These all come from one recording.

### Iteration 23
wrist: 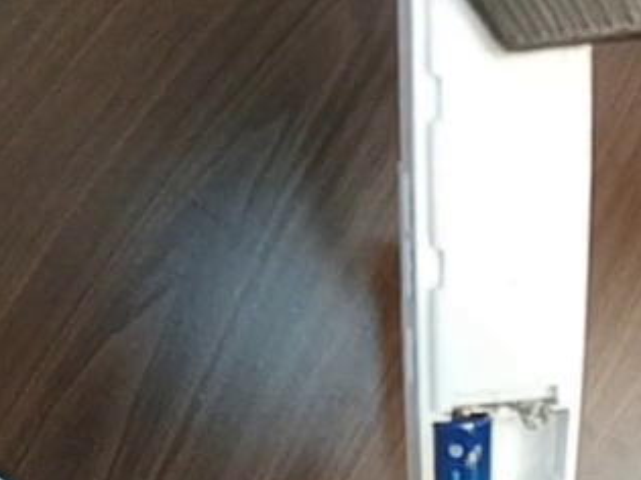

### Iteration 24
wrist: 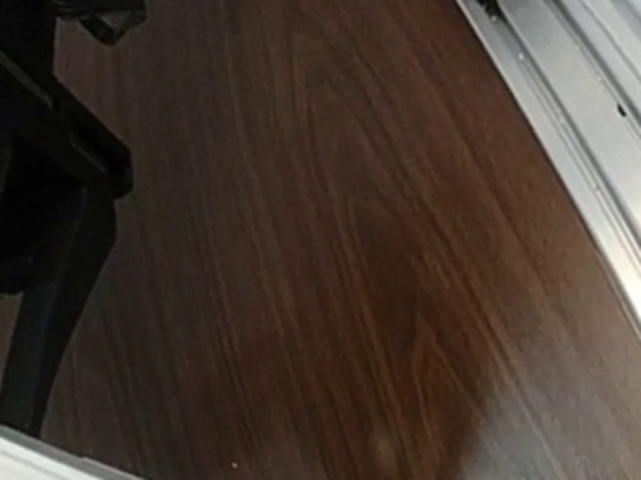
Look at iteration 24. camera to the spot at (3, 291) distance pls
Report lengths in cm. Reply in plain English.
From where the picture was taken, the spot at (3, 291) is about 17.3 centimeters away.


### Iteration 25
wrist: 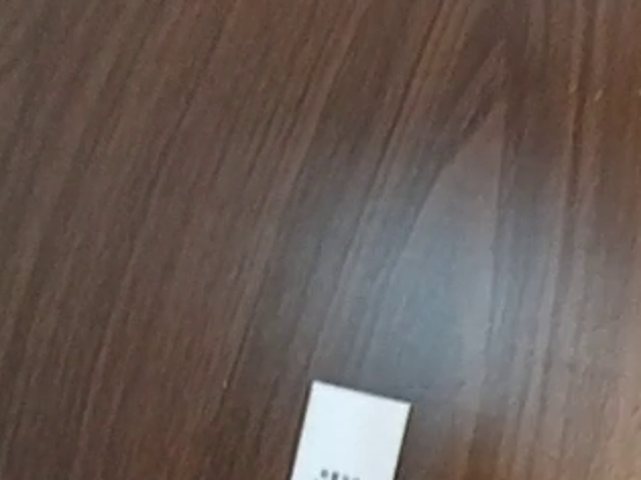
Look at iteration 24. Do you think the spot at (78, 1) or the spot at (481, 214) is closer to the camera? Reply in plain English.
Of the spot at (78, 1) and the spot at (481, 214), the one in front from the camera's view is the spot at (78, 1).

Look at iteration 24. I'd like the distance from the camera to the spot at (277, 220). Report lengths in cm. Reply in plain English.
The spot at (277, 220) has a depth from the camera of 36.0 centimeters.

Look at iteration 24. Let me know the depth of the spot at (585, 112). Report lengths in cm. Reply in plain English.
The camera's distance to the spot at (585, 112) comes out to 30.4 centimeters.

